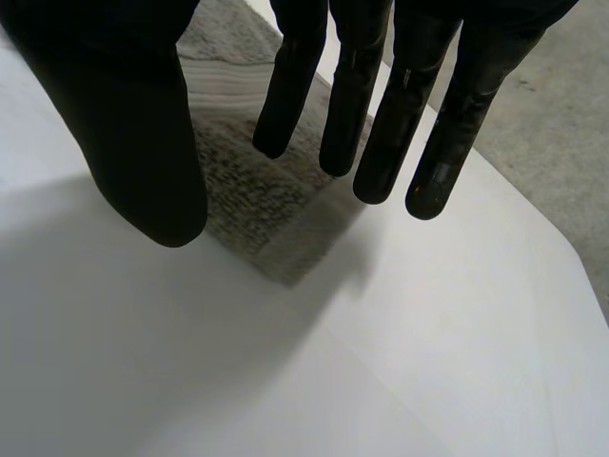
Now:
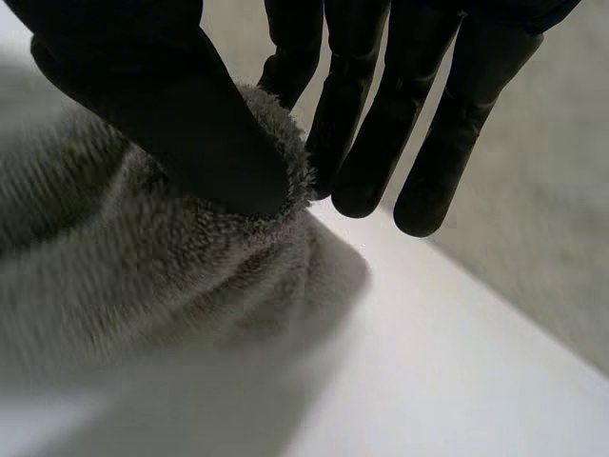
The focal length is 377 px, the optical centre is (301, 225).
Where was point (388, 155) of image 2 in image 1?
moved
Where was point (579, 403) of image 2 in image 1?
[491, 198]
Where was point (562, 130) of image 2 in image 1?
out of view
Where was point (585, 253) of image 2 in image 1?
[540, 81]
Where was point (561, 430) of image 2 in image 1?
[462, 199]
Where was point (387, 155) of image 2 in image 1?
moved
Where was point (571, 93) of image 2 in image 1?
out of view
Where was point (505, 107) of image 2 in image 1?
out of view
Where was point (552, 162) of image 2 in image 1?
out of view
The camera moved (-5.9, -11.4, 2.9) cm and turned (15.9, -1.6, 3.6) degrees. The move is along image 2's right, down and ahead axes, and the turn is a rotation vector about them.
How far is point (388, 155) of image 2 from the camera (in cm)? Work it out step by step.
Same point in image 1: it moved, so can't triangulate
Estimated depth ≈ 13.0 cm
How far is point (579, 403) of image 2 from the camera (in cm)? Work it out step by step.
Same point in image 1: (491, 198)
Lens distortion: small
Corrected for the turn = (491, 198) rotated by (-15.9, 1.6, -3.6) degrees = (509, 291)
Shift in y = 291 - 403 = -112 px
Pixels from centre = 291 - 225 = 66 px
Depth = (focal length · move down - pixels from centre · move ahead) / shift = (377 · (-11.4) - 66 · 2.9) / (-112) = (-4297.8 - 191.4) / (-112) = -4489.2 / (-112) = 40.1 cm
